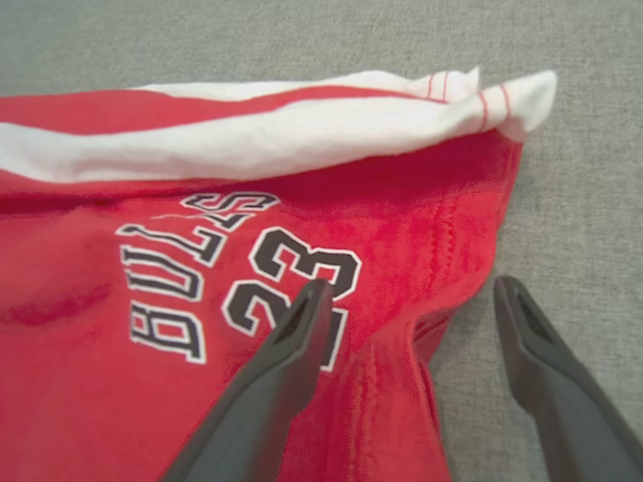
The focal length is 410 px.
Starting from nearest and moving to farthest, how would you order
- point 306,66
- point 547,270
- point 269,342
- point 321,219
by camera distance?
point 269,342
point 547,270
point 321,219
point 306,66

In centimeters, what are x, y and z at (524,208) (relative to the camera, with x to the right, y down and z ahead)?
(6.2, -1.0, 11.8)

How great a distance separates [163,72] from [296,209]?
12.5cm

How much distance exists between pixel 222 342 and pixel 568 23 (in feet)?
0.571

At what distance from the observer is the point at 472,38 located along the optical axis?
0.162 meters

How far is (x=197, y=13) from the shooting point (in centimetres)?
23.1

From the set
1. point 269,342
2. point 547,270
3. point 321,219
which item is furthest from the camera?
point 321,219

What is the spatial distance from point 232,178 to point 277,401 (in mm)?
68

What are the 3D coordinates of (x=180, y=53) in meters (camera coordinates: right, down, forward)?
(-0.067, -0.091, 0.214)

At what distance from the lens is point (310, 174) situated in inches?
5.14

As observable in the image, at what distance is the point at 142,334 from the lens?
0.108 meters

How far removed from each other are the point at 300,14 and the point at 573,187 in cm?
15.5

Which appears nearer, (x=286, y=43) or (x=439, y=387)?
(x=439, y=387)

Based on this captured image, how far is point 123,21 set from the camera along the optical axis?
25.0 cm

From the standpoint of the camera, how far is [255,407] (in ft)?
0.237

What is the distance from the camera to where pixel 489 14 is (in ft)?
0.552

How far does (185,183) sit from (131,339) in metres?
0.046

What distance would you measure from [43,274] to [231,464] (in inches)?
3.38

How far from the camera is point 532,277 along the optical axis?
0.108m

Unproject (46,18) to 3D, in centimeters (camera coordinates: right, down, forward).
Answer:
(-16.8, -13.8, 28.4)

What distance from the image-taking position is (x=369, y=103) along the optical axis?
0.109 meters

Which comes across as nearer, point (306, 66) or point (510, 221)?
point (510, 221)

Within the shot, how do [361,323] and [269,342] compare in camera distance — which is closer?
[269,342]
